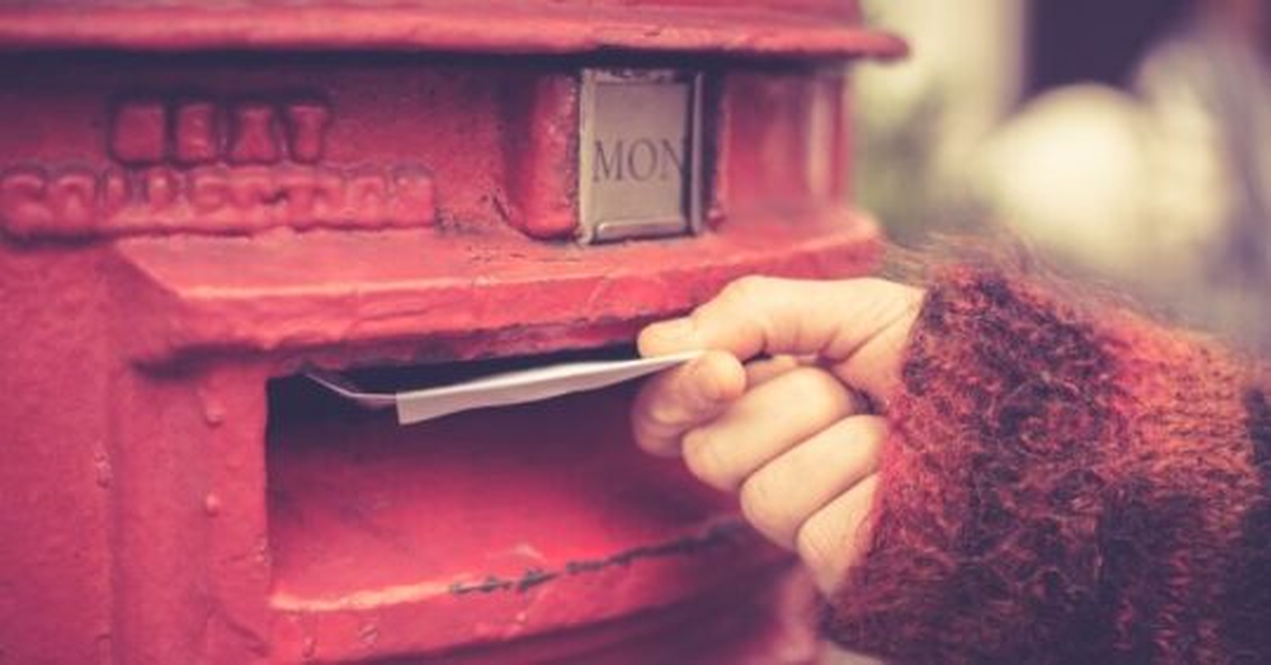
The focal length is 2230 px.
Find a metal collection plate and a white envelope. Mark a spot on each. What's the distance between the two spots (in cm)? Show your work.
Metal collection plate: at (640, 154), depth: about 76.8 cm
White envelope: at (501, 385), depth: about 71.2 cm
Offset across the image: about 9.0 cm
Depth offset = 76.8 - 71.2 = 5.6 cm
Total distance = sqrt(offset across the image^2 + depth offset^2) = sqrt(9.0^2 + 5.6^2) = 10.6 cm
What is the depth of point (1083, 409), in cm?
76.0
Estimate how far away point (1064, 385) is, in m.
0.76
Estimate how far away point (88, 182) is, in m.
0.69
